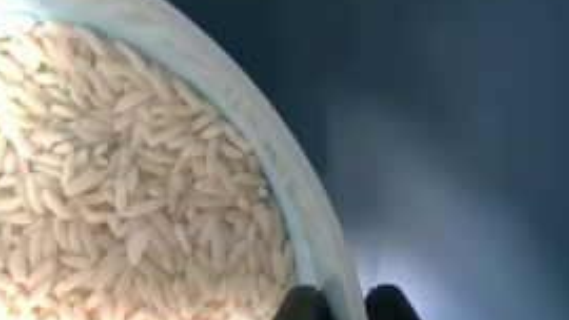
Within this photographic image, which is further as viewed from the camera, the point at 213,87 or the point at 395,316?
the point at 213,87

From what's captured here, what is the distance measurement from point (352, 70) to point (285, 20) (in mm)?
14

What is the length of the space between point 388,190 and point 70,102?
5.5 centimetres

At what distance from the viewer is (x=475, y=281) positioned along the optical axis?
0.12m

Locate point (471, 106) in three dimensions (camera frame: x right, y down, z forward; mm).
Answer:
(32, -9, 113)

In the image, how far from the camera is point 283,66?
0.381 feet

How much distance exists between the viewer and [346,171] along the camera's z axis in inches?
4.73

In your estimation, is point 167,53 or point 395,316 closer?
point 395,316

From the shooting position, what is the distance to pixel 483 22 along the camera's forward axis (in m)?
0.11

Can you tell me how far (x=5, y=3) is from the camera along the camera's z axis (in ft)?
0.36

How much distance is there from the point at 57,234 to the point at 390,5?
67 millimetres

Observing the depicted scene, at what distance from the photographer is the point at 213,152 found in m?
0.11

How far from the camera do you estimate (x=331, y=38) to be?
0.377 ft

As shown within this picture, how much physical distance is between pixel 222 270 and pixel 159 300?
12 mm

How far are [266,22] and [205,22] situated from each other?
1.0 cm

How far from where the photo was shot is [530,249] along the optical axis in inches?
4.55

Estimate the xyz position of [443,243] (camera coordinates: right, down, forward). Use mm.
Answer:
(28, 15, 122)

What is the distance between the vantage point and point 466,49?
0.11 m

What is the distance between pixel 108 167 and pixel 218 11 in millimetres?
31

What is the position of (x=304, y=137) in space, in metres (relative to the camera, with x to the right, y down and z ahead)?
(0.004, -0.004, 0.119)
